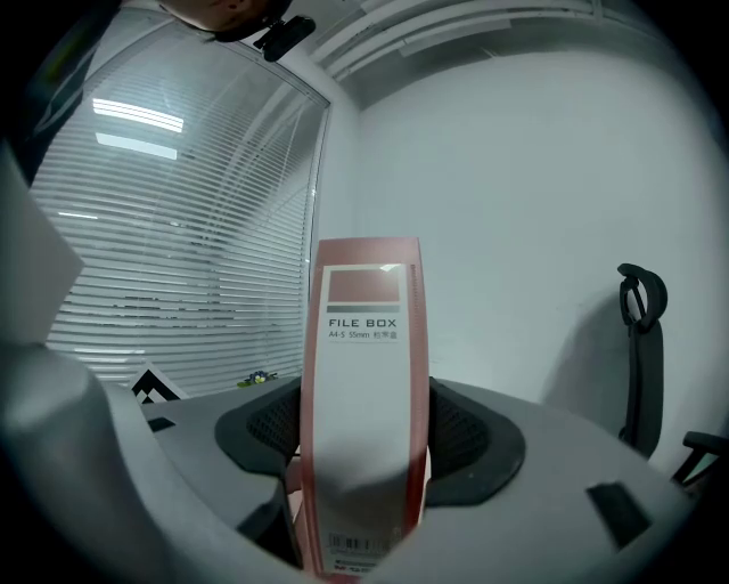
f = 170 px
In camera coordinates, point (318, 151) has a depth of 0.73m.
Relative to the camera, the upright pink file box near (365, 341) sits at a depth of 0.08m.
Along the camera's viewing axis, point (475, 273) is 0.57m out.
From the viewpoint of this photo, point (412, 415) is 0.06m away.
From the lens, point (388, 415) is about 0.06m away.
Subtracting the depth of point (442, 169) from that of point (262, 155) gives -0.13m.
